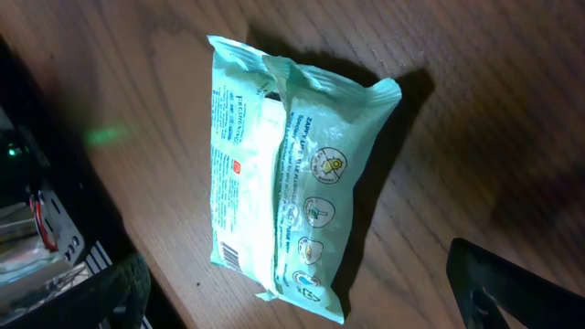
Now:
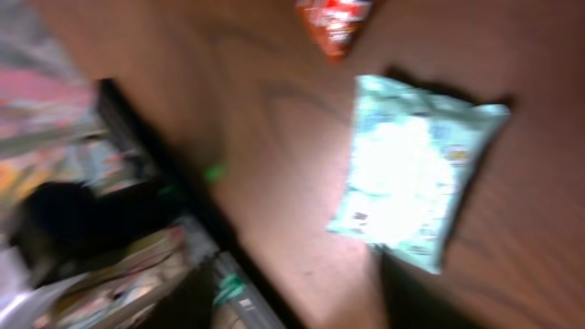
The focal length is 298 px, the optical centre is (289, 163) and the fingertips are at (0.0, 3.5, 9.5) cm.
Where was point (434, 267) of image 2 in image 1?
[334, 312]
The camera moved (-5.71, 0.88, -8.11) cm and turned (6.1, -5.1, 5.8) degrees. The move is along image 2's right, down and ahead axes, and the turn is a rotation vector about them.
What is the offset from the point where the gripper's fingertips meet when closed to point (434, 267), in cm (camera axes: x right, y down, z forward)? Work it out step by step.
Same point in image 1: (334, 312)
Lens distortion: small
Without the rotation = (334, 312) rotated by (-6.1, 5.1, -5.8) degrees = (383, 350)
Parallax in y = 350 - 267 = 83 px
Pixels from centre = 350 - 163 = 187 px
Depth = (focal length * move down - pixels from centre * move ahead) / parallax = (298 * 0.88 - 187 * (-8.11)) / 83 = (262.24 - (-1516.57)) / 83 = 1778.81 / 83 = 21.4 cm
Right of the camera: about 10.5 cm
Down from the camera: about 7.6 cm
From the fingertips = (right, down, depth) - fingertips = (10.5, 7.6, 21.4) - (0.0, 3.5, 9.5) = (10.5, 4.1, 11.9) cm
Between the fingers? no
